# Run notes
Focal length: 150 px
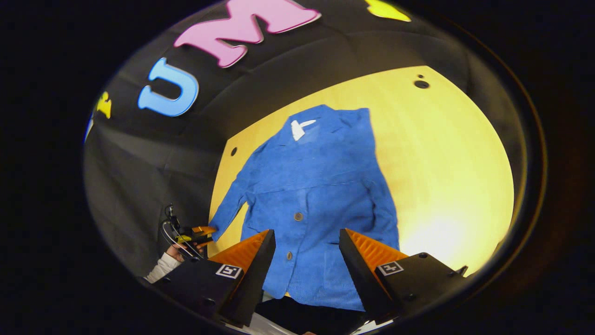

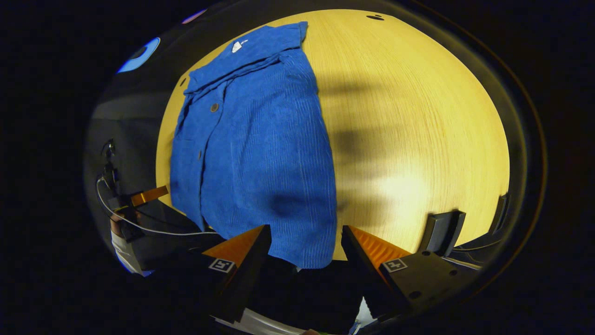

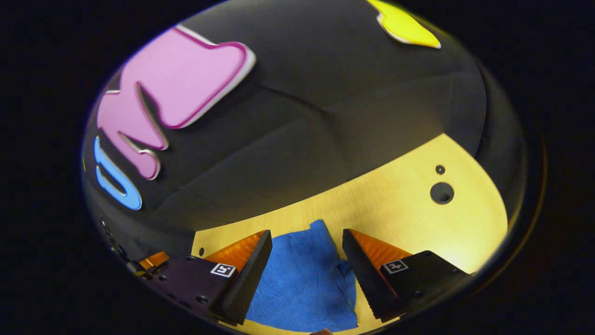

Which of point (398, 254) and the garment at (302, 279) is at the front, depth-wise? Point (398, 254)
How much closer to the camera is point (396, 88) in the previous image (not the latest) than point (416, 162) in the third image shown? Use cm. 15.0 cm
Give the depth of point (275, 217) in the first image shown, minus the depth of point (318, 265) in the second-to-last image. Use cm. 22.6 cm
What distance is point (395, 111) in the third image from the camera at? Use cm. About 20.3 cm
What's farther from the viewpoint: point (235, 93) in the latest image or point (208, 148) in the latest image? Point (208, 148) in the latest image
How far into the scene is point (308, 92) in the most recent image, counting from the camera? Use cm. About 17.1 cm
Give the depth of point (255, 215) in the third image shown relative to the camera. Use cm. About 46.2 cm
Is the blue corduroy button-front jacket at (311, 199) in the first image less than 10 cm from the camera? No
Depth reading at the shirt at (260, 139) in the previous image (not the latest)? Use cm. About 20.4 cm
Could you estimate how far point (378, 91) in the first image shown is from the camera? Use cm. About 35.3 cm
